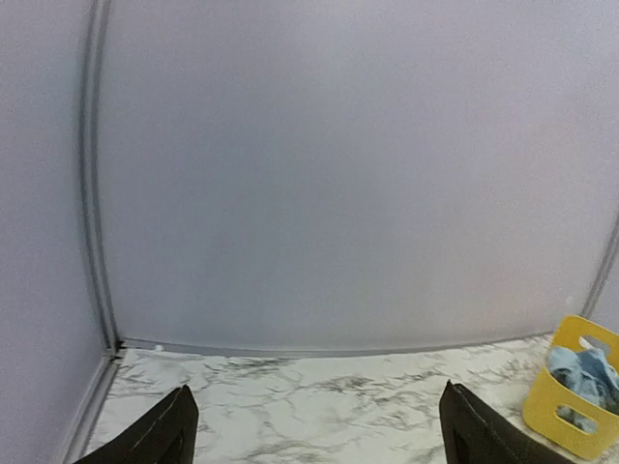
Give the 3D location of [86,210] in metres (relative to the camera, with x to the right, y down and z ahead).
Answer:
(-0.362, -0.045, 0.427)

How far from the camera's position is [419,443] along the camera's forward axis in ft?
1.300

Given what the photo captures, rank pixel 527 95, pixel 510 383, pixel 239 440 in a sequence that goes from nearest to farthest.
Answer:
pixel 239 440 < pixel 527 95 < pixel 510 383

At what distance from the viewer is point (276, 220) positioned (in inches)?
19.78

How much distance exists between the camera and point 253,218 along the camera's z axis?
496mm

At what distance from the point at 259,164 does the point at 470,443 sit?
0.449 metres

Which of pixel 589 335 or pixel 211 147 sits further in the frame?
pixel 589 335

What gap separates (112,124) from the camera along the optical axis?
0.413 metres

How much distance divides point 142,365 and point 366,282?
41.4cm

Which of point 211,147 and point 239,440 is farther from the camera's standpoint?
point 211,147

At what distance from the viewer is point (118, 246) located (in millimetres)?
478

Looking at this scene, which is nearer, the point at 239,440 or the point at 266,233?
the point at 239,440

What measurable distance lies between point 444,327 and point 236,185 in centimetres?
49.5

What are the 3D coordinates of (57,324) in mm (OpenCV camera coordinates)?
(-374, 124, 360)

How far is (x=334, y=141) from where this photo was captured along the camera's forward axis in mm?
473

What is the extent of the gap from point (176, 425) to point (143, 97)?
0.474 meters

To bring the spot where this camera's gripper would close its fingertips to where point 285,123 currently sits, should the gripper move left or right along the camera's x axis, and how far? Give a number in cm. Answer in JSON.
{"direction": "left", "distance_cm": 4.4}

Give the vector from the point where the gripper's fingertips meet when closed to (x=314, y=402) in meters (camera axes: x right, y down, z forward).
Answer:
(-0.002, 0.202, 0.372)

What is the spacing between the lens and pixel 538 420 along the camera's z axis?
0.390 m

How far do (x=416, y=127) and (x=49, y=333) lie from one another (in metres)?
0.630

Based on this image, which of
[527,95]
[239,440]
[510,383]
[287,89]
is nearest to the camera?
[239,440]

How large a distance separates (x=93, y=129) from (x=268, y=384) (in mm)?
493

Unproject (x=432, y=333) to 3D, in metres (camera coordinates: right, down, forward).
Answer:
(0.244, 0.199, 0.631)

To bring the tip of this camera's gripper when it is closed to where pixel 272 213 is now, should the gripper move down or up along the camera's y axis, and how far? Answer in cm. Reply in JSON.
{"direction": "up", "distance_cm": 9.2}

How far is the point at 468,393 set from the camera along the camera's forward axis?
80 millimetres

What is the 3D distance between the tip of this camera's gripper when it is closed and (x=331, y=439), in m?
0.383

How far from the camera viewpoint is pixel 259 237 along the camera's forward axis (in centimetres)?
50.8
